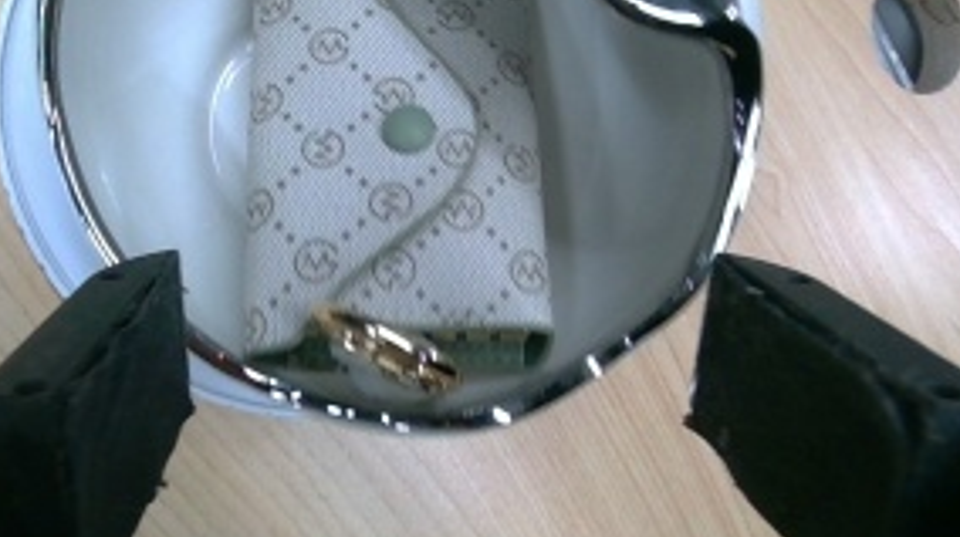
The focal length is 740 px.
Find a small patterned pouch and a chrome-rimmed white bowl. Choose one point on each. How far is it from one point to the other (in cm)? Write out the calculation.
Small patterned pouch: at (397, 194), depth ≈ 14.6 cm
Chrome-rimmed white bowl: at (643, 72), depth ≈ 13.7 cm
Gap across the image ≈ 5.1 cm
Depth gap = 14.6 - 13.7 = 0.9 cm
Straight-line distance = √(gap across the image² + depth gap²) = √(5.1² + 0.9²) = 5.2 cm
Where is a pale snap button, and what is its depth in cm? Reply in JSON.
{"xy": [410, 126], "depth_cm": 14.9}
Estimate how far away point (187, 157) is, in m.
0.18
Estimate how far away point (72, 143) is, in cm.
13.1
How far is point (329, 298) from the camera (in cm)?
14.0
